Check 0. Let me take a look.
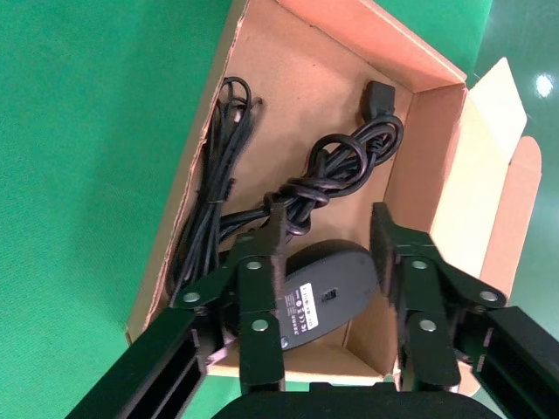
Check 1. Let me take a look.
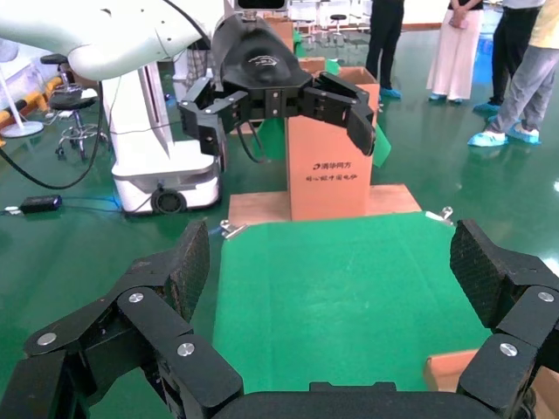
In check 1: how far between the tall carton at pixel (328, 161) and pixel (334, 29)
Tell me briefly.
It comes to 443 cm.
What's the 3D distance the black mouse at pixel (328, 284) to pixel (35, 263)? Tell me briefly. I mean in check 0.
Roughly 17 cm in a straight line.
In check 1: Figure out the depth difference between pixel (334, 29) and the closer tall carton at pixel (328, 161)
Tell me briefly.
Just about 369 cm.
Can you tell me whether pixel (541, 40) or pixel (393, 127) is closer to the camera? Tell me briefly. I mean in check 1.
Pixel (541, 40) is nearer the lens.
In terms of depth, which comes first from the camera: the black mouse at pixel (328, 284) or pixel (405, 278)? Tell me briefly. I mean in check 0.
It looks like pixel (405, 278) is nearer.
